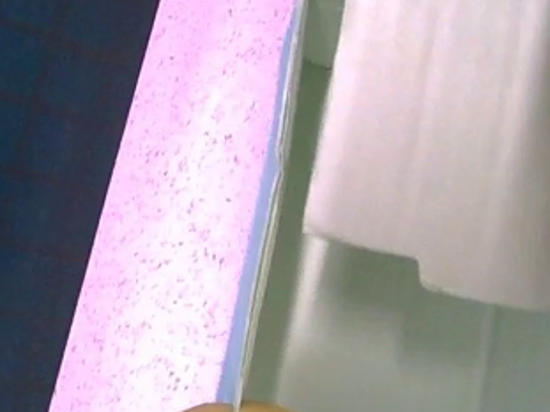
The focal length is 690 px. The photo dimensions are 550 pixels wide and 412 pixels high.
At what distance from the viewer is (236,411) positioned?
0.287 feet

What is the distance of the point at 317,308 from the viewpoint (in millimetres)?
134

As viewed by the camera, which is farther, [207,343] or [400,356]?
[207,343]

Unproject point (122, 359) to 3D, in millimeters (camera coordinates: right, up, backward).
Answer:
(-73, -74, -329)

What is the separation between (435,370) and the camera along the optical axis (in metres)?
0.140

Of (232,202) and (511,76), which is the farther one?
(232,202)

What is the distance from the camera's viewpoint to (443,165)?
93mm

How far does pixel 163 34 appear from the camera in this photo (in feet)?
1.258

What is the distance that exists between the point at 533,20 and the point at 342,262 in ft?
0.192

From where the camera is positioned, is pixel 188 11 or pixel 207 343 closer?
pixel 207 343

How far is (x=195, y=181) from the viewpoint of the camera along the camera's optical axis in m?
0.317

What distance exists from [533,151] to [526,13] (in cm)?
1.8

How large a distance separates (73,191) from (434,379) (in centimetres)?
28.3

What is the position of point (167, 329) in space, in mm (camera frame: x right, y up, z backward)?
(-48, -55, -304)

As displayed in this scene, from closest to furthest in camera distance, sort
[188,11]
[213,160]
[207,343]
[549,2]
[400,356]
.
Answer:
[549,2] < [400,356] < [207,343] < [213,160] < [188,11]

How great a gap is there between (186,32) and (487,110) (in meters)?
0.290

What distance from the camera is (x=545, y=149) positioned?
0.092m

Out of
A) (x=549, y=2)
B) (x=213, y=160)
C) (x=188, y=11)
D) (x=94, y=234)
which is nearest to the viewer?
(x=549, y=2)

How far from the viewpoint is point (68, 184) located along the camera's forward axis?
377mm

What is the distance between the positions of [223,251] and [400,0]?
0.201 m

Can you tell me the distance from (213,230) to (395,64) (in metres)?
0.207

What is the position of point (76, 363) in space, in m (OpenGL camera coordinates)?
(-0.108, -0.086, -0.369)

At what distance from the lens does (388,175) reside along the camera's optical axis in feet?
0.307
